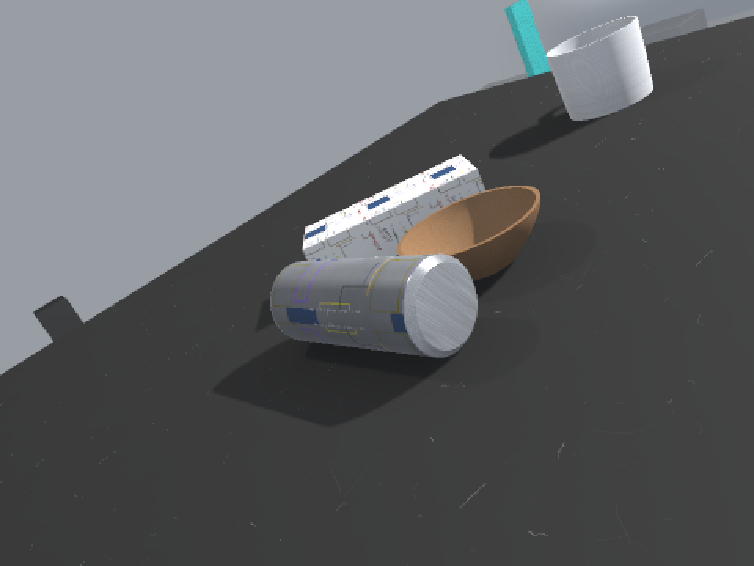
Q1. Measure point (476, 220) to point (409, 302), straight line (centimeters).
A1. About 15.4 centimetres

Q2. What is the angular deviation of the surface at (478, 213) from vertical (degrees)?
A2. About 36°

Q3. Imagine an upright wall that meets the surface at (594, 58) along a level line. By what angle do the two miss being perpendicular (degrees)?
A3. About 88°

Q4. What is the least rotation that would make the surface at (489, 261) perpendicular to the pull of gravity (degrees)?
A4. About 48°

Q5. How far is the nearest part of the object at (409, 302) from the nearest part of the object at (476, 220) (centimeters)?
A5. About 1.2 centimetres

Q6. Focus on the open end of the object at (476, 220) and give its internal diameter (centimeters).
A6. About 9.0 centimetres

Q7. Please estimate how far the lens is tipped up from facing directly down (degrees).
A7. About 69°

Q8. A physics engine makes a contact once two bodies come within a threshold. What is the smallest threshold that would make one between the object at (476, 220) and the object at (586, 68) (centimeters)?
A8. About 21.2 centimetres

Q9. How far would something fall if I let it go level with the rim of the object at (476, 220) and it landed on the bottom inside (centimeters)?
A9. About 2.8 centimetres

